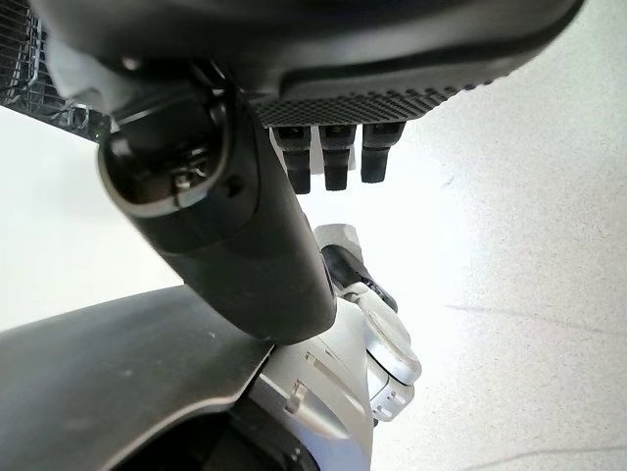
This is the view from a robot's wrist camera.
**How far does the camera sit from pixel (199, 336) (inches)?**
3.6 in

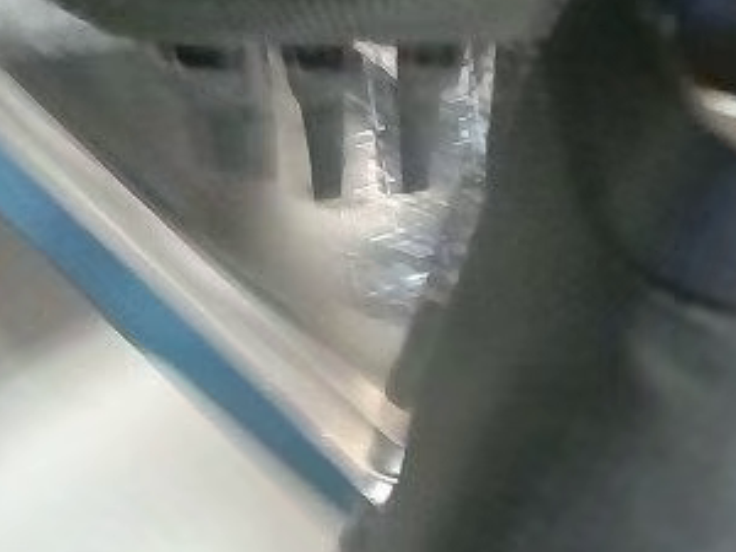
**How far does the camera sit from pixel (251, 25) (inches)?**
2.5 in

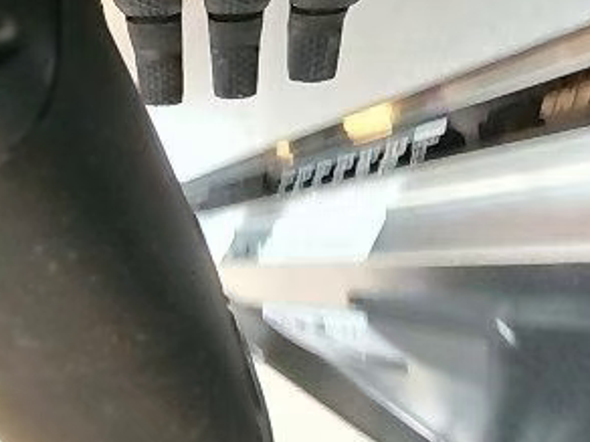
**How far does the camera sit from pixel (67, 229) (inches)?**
2.4 in

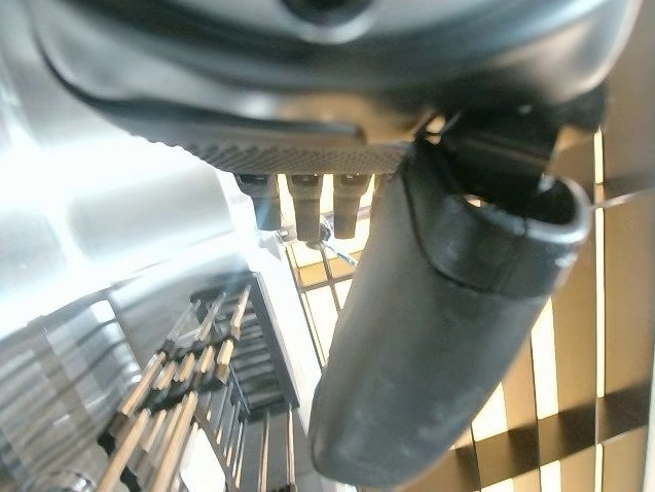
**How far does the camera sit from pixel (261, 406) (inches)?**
17.6 in

